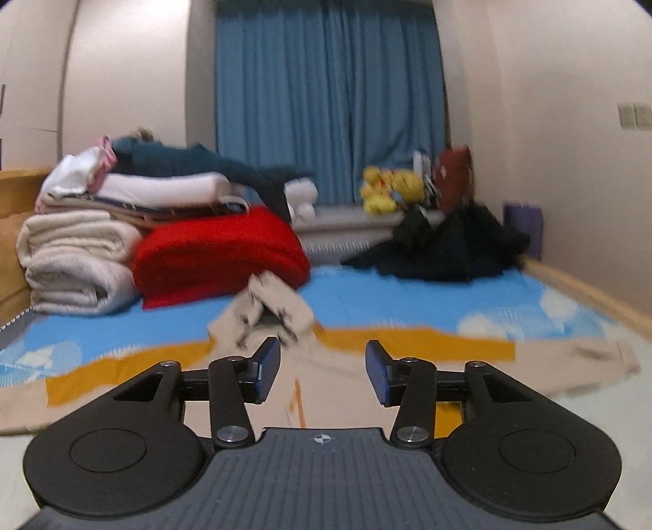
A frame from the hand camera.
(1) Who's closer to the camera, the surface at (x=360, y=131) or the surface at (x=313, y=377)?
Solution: the surface at (x=313, y=377)
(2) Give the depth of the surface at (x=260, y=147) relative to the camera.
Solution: about 1.94 m
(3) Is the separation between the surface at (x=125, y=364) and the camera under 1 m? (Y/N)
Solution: Y
